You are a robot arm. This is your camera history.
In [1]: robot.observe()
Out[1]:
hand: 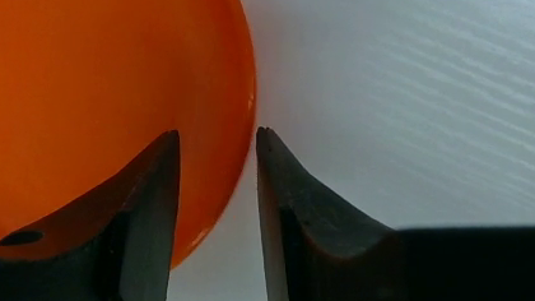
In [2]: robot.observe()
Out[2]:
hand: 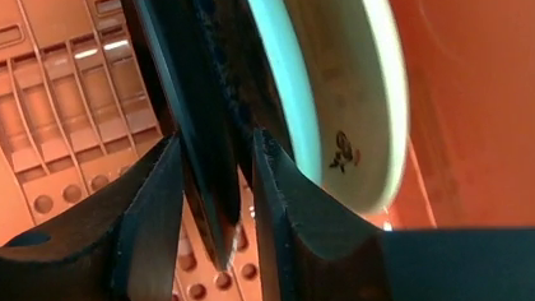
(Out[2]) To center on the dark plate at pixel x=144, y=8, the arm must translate left.
